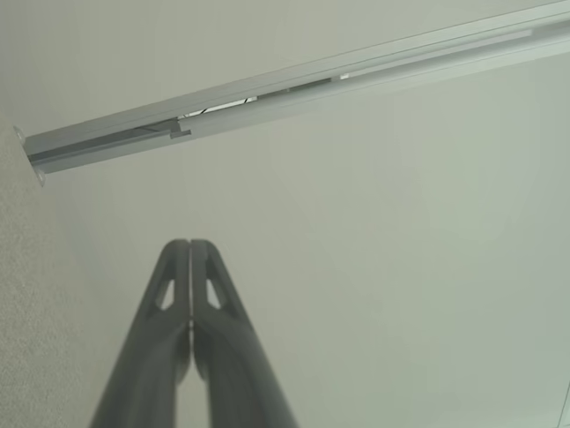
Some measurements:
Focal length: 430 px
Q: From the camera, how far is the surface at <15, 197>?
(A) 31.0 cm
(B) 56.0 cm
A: A
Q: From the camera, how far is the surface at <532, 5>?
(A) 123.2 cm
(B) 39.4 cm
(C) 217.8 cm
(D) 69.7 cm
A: D
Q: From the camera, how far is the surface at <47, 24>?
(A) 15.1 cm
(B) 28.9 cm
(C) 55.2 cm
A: C
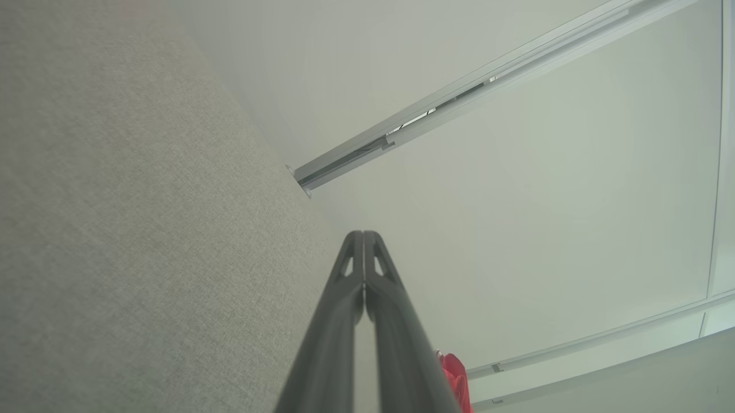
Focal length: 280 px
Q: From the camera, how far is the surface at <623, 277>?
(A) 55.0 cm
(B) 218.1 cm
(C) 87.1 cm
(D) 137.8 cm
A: C
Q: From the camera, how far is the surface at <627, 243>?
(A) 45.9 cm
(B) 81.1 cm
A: B
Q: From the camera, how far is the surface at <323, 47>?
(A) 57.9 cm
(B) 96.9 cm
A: A
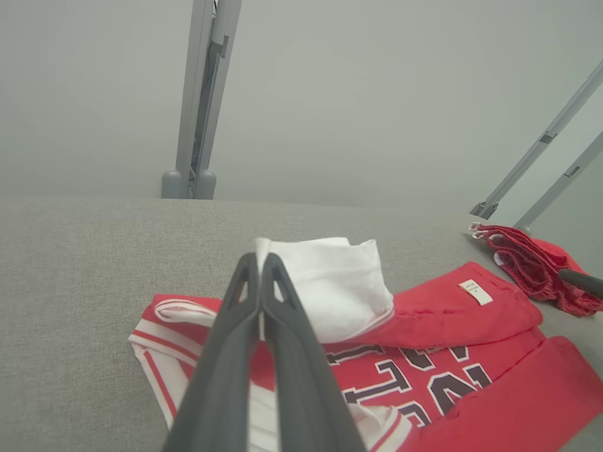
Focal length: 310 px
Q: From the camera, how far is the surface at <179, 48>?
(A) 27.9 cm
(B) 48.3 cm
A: B
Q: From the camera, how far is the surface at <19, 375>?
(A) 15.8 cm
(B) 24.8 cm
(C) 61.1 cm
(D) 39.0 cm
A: A
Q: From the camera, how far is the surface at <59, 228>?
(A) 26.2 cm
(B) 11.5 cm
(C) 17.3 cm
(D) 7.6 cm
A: A
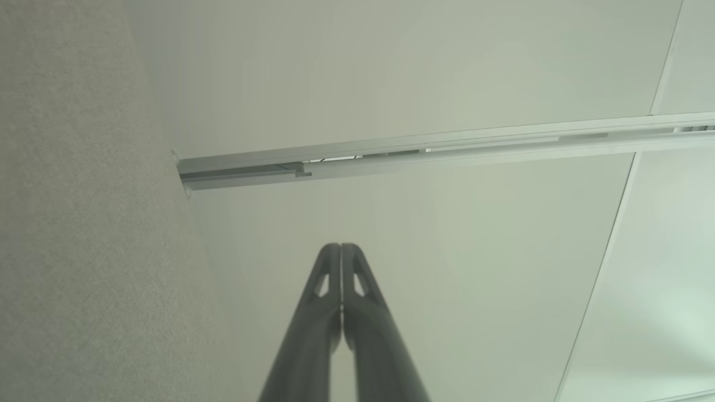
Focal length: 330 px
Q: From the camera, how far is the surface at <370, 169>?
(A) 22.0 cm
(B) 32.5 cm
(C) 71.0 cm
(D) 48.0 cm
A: C
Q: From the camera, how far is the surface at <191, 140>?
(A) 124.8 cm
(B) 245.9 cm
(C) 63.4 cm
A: C
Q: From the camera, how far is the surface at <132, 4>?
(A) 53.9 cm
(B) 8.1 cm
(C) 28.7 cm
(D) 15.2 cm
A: A
